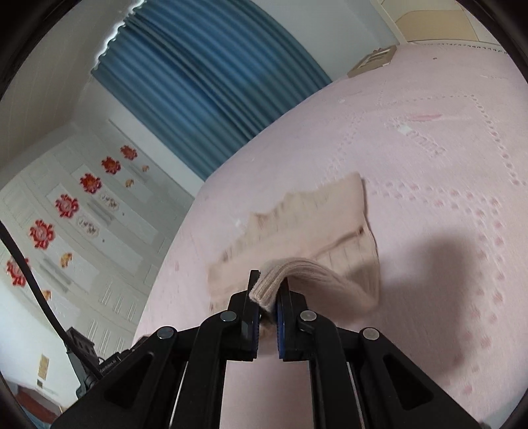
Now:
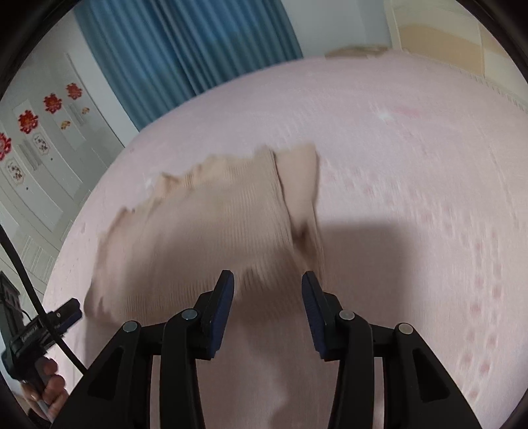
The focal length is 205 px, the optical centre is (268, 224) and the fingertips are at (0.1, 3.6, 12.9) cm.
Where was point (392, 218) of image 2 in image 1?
[415, 210]
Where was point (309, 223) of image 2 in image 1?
[365, 231]
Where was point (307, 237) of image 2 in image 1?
[363, 241]
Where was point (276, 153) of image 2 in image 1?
[334, 183]
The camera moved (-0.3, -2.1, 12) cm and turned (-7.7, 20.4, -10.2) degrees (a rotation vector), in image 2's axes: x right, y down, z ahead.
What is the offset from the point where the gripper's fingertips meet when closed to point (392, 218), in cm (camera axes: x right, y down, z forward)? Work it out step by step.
Match in image 1: (415, 210)
Lens distortion: too large to triangulate
Estimated depth ≈ 17.5 cm
Right of the camera ≈ 12.2 cm
Down from the camera ≈ -0.6 cm
From the fingertips = (right, down, depth) − fingertips = (12.2, -0.6, 17.5) − (0.1, 3.6, 12.9) = (12.1, -4.2, 4.6) cm
Between the fingers? no
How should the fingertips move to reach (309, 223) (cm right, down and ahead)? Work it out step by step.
Match in image 1: (365, 231)
Lens distortion: too large to triangulate
Estimated depth ≈ 19.8 cm
Right of the camera = (x − centre x) × depth / focal length = (309 − 268) × 19.8 / 205 = 4.0 cm
Down from the camera = (y − centre y) × depth / focal length = (223 − 224) × 19.8 / 205 = -0.1 cm
From the fingertips = (right, down, depth) − fingertips = (4.0, -0.1, 19.8) − (0.1, 3.6, 12.9) = (3.9, -3.7, 6.9) cm
Between the fingers? no
